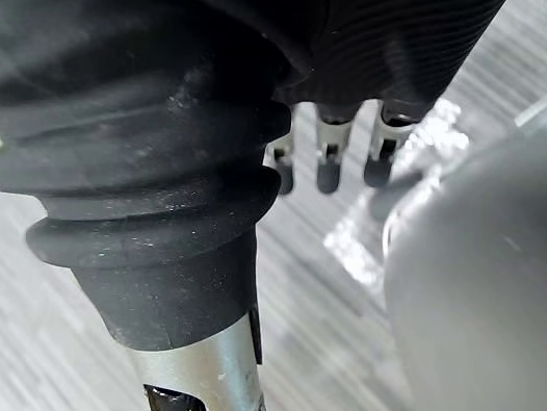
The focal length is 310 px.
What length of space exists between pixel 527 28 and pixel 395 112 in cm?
57.0

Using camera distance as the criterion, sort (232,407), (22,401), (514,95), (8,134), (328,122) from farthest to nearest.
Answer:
(22,401) → (514,95) → (328,122) → (232,407) → (8,134)

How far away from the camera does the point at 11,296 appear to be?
820mm

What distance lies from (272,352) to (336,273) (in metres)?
0.211

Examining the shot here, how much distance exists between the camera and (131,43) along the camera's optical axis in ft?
0.136

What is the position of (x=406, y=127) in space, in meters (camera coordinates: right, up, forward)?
(0.062, 0.036, 0.149)

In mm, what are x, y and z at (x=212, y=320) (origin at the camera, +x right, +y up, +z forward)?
(-12, -23, 62)

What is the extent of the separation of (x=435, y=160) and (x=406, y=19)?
517 mm

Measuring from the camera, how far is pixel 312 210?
1.931 feet

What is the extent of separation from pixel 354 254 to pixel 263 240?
0.574 ft

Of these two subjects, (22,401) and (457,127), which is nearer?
(457,127)

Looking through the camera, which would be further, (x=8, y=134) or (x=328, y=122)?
(x=328, y=122)

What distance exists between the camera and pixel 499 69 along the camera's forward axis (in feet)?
1.709

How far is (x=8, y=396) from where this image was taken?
2.807 feet

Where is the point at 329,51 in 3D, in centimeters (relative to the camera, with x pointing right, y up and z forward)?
(1.5, 4.0, 8.7)

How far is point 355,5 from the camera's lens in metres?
0.069

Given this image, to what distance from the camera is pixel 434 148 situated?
0.543 metres

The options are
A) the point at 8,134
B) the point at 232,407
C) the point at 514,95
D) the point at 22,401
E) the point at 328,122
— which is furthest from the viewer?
the point at 22,401

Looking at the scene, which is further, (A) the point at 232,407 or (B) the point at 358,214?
(B) the point at 358,214

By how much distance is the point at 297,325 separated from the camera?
1.970 feet

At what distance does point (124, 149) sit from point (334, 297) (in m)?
0.581

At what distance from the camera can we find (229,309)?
2.48 inches

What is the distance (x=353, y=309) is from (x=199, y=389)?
1.819 ft
